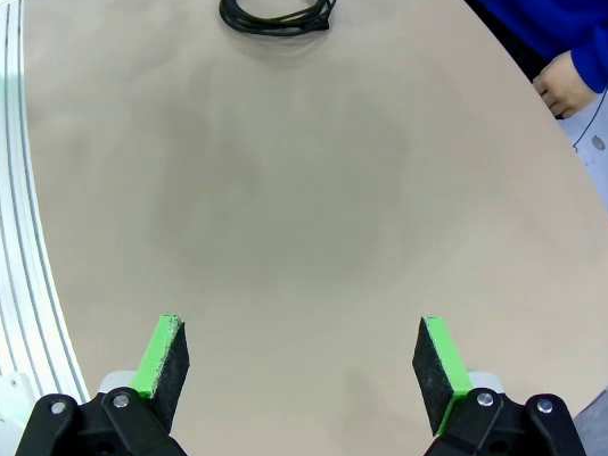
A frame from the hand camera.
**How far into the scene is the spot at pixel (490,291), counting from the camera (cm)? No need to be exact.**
37

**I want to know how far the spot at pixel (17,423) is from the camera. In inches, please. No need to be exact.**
16

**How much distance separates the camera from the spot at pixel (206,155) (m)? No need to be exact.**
0.39

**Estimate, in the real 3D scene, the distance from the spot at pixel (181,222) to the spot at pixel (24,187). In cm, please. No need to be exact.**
34

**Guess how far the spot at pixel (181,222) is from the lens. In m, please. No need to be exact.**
0.37

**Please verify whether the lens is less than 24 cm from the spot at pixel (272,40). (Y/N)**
N

